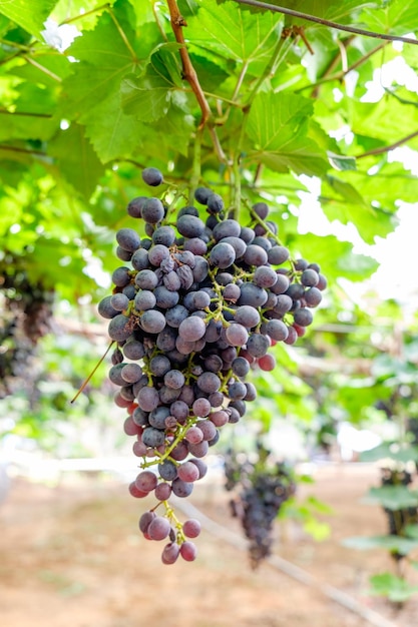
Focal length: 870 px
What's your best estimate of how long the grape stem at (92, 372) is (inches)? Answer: 1.9
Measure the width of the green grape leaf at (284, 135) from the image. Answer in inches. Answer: 3.0
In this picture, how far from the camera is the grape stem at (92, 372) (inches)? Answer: 21.9
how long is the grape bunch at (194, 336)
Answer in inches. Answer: 9.5
